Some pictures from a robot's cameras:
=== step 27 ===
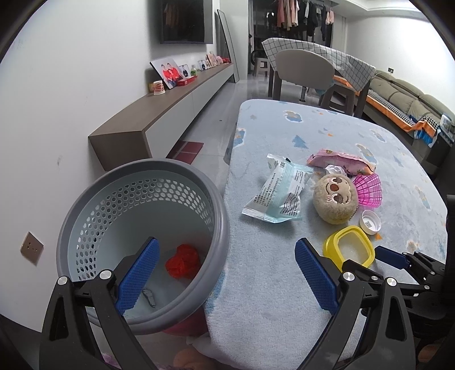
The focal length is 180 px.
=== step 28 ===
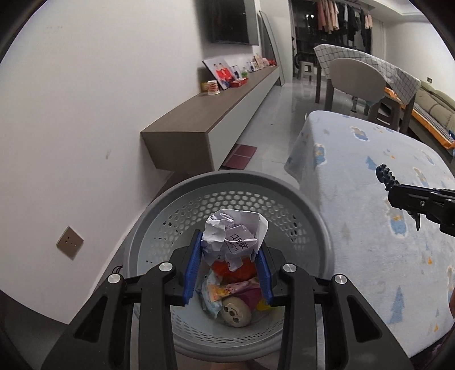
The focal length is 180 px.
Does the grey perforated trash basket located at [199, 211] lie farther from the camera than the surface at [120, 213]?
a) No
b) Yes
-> a)
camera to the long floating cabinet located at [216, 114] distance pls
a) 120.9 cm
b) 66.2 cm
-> b)
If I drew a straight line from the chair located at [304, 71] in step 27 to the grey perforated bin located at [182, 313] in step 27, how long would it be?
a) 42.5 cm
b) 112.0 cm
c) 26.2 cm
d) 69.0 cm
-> b)
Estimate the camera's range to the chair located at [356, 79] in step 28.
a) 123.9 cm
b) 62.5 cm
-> b)
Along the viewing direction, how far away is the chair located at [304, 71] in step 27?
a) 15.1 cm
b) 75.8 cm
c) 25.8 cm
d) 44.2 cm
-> b)
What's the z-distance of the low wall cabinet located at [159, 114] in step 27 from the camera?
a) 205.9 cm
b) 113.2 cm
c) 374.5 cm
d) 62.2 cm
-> d)
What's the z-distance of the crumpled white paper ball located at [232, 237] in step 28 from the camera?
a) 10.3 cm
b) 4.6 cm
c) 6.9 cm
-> a)
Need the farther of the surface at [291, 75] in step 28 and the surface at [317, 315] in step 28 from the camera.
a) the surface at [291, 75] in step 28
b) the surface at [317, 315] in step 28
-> a)
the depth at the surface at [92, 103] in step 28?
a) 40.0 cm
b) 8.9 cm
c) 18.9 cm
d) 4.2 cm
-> a)
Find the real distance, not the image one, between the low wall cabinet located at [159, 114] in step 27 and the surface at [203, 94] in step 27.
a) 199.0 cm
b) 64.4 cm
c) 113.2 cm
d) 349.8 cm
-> b)
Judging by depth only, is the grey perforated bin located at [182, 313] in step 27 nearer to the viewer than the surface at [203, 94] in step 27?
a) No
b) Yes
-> b)
